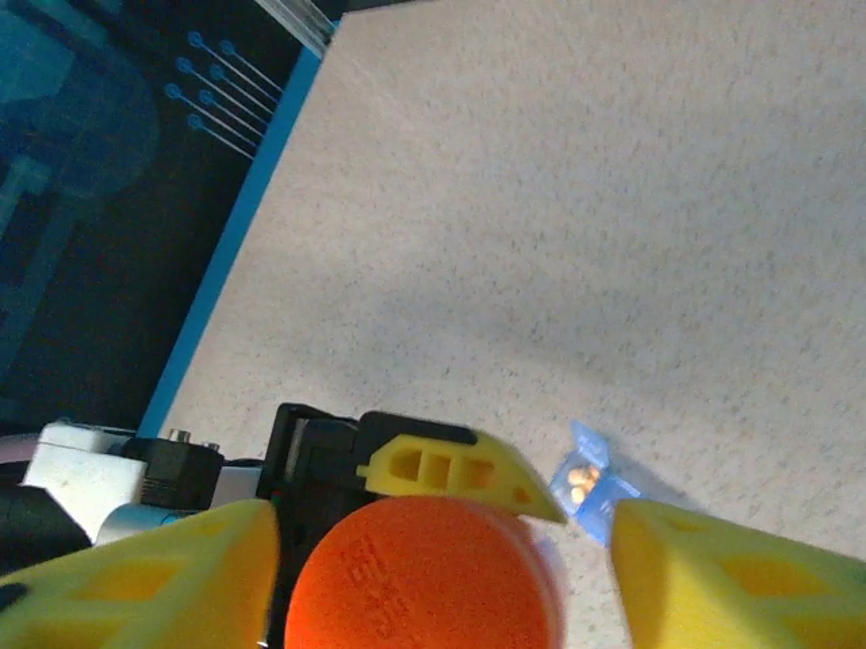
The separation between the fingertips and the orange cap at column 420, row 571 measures 0.9 centimeters.
